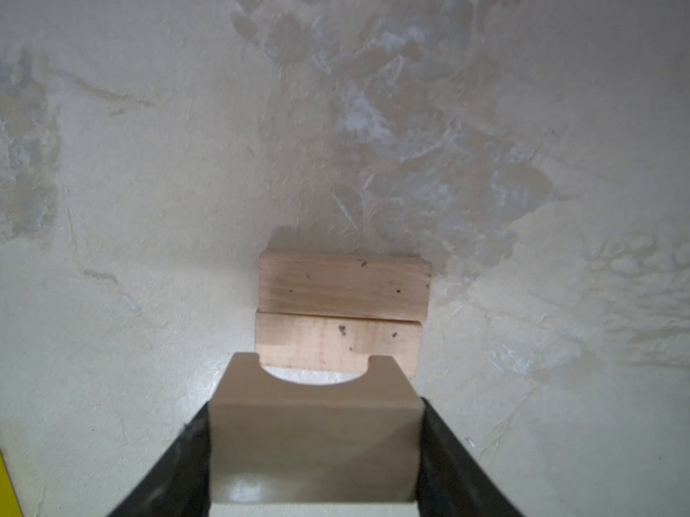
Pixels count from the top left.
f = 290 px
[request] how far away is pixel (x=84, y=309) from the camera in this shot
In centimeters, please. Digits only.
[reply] 13
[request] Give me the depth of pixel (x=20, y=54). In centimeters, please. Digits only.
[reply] 11
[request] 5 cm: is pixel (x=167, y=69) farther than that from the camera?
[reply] Yes
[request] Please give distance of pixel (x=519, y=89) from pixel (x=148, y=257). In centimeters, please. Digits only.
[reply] 18
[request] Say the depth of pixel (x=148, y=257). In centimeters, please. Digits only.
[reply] 13
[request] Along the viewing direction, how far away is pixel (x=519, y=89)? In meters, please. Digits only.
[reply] 0.13
